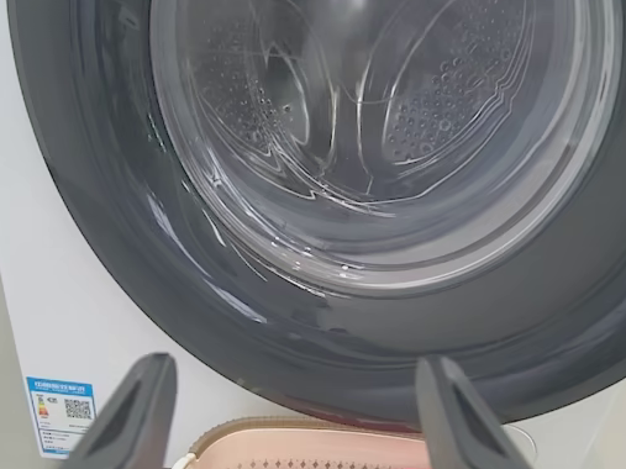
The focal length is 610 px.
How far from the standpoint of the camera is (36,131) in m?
0.44

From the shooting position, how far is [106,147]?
0.45 metres

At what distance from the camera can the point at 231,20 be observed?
0.46 metres

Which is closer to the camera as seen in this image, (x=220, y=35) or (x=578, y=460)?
(x=220, y=35)

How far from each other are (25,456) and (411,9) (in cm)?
60.3

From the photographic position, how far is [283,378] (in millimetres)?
440

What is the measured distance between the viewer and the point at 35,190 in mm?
487

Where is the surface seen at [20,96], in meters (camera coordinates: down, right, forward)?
(-0.100, -0.215, 0.456)

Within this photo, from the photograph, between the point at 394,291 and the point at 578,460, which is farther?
the point at 578,460

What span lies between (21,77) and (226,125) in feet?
0.48

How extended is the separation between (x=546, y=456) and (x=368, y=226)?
12.33 inches

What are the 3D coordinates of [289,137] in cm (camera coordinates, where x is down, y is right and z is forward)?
(-7.5, -1.7, 49.6)

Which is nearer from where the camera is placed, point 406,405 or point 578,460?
point 406,405

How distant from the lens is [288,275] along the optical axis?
479mm

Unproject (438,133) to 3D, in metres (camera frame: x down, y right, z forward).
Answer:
(-0.077, 0.100, 0.487)

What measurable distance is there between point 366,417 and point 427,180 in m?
0.20

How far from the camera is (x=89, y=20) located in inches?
16.75

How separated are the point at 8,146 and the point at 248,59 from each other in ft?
0.65

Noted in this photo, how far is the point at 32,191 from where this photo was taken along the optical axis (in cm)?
48.7

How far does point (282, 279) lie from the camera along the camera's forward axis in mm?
477

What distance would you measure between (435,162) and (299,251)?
13.0 centimetres
